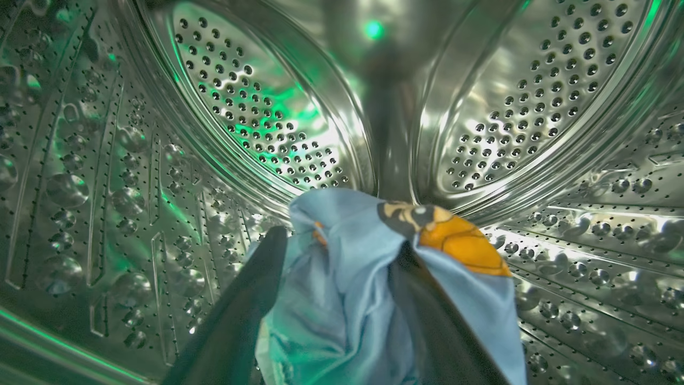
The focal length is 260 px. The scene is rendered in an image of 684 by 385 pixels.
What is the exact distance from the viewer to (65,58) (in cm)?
18.9

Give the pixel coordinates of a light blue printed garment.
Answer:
[347, 299]

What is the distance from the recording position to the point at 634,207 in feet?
0.592

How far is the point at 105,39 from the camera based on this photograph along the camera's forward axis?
21.9 centimetres

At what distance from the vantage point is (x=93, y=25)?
0.208 m

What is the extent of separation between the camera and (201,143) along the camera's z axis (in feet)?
0.928

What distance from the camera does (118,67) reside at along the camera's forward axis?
0.231 metres

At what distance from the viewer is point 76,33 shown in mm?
196

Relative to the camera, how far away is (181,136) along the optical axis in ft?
0.893
